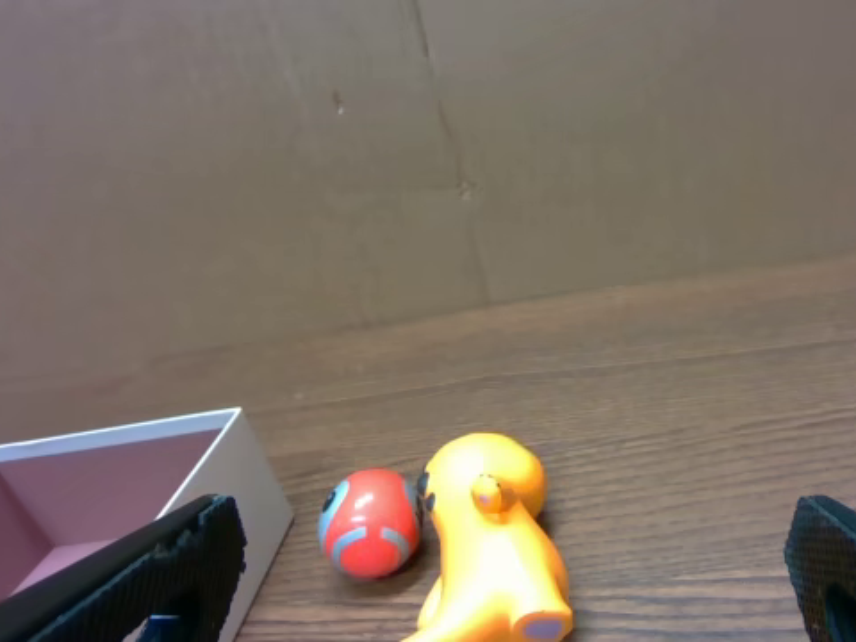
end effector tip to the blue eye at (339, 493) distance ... 10 inches.
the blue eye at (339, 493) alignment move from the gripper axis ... 4 inches to the left, 6 inches down.
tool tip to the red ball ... 9 inches.
